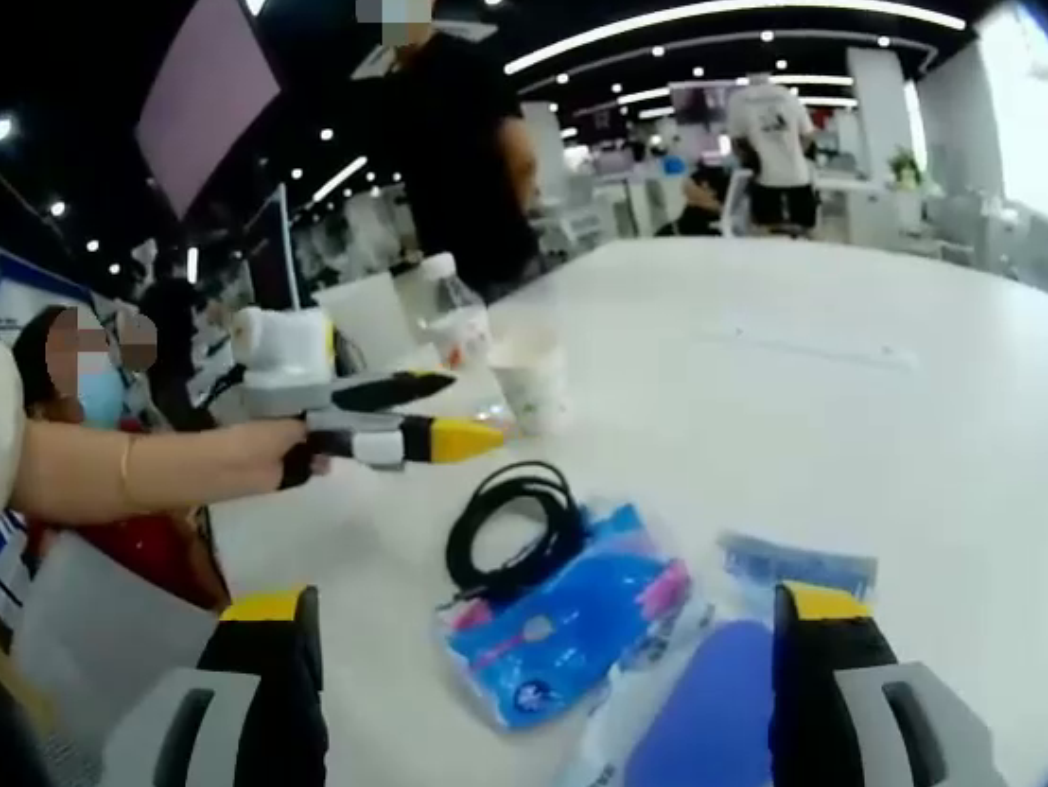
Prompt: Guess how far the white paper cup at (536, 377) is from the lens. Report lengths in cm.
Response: 33.9 cm.

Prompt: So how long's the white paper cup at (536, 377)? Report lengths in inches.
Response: 4.0 in.

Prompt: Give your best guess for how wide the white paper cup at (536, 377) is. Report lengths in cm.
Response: 5.9 cm.

